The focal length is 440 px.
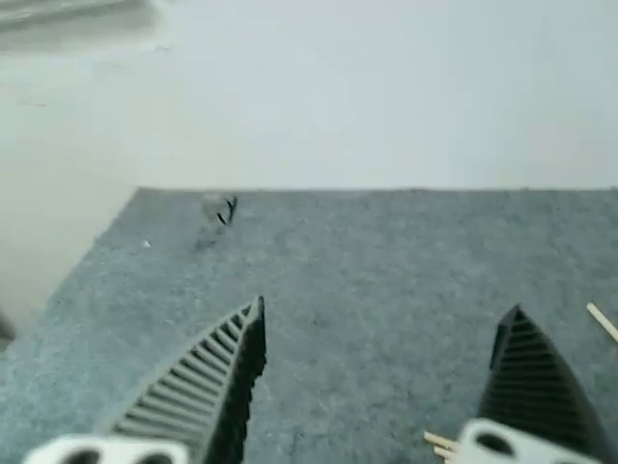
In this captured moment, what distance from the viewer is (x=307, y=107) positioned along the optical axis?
19.08 inches

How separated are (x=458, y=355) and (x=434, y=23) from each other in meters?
0.285

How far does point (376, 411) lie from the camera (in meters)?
0.307

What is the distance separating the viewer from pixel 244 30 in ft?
1.475

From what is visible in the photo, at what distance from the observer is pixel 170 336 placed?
0.362m

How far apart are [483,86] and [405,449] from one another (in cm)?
32.8

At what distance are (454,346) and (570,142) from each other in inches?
10.20

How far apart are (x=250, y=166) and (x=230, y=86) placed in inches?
4.05

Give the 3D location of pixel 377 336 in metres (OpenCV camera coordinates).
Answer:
(0.062, 0.087, 0.348)

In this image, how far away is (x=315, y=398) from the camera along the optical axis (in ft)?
1.040

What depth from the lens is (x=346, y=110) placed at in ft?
1.563

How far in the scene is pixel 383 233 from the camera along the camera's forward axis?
17.03 inches

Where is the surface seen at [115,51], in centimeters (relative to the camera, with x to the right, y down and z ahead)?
(-20.5, -19.6, 49.3)

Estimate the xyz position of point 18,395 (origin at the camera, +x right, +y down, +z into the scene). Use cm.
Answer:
(-21.3, 12.8, 33.4)

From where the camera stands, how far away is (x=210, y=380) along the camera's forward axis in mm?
92

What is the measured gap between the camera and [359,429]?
11.82 inches

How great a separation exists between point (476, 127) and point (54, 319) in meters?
0.441

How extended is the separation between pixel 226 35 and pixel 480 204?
1.029 ft
